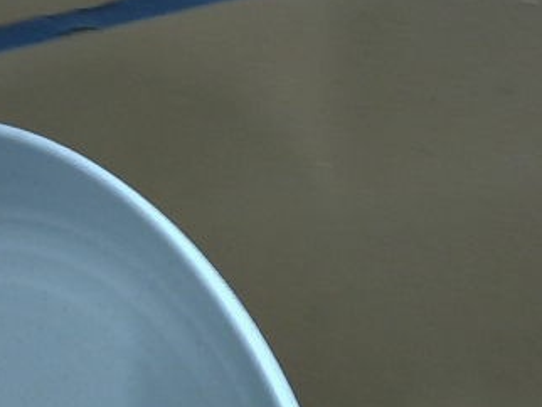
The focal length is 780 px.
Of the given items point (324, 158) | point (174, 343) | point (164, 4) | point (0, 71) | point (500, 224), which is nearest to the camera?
point (174, 343)

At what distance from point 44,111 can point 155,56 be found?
0.161 ft

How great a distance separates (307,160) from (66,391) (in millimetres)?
106

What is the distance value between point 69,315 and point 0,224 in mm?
31

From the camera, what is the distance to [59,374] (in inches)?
7.62

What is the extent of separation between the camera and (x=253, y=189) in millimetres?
258

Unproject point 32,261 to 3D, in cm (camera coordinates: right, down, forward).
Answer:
(-6.2, 1.5, 20.1)

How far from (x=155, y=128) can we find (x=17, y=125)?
0.195 feet

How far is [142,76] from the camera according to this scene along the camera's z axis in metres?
0.277

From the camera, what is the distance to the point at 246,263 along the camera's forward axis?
25.5 cm

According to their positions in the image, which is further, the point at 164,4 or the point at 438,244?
the point at 164,4

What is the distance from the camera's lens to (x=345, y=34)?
251 mm

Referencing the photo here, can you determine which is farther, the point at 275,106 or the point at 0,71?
the point at 0,71

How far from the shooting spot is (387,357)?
0.238 m

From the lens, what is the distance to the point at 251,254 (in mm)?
255

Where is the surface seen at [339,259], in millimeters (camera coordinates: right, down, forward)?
(22, 18, 246)

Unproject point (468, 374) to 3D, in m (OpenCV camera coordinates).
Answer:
(0.059, 0.051, 0.230)

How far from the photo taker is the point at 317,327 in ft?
0.806

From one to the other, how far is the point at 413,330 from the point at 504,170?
0.181ft

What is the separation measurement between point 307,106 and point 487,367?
99 millimetres

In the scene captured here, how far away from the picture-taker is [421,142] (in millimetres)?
240

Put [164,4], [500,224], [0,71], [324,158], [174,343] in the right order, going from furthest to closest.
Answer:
[0,71] > [164,4] > [324,158] > [500,224] > [174,343]

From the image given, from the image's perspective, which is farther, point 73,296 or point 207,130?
point 207,130
